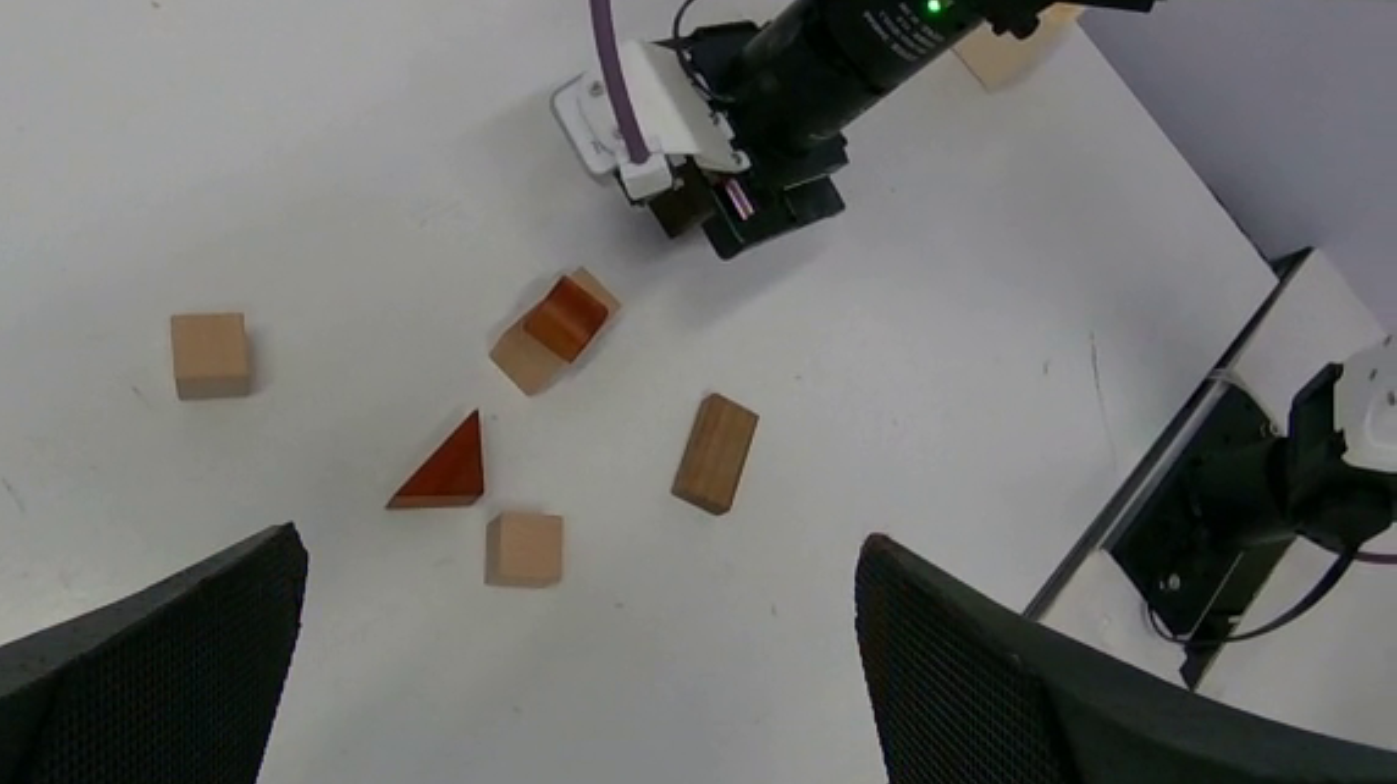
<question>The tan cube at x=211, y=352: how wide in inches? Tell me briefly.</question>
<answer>roughly 1.2 inches</answer>
